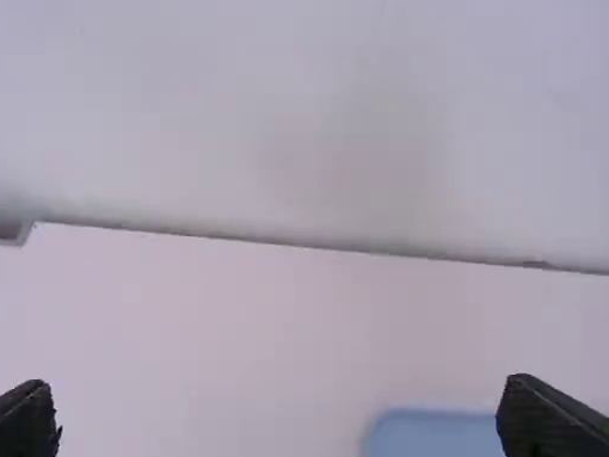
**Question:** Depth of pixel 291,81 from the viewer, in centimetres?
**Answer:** 35.7 cm

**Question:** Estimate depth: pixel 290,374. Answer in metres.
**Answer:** 0.406 m

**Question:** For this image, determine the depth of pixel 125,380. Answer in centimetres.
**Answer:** 37.7 cm

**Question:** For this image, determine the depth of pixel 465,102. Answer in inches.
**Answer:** 14.8 in

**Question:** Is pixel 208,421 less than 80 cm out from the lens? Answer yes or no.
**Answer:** yes

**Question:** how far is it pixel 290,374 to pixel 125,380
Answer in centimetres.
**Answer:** 13.9 cm

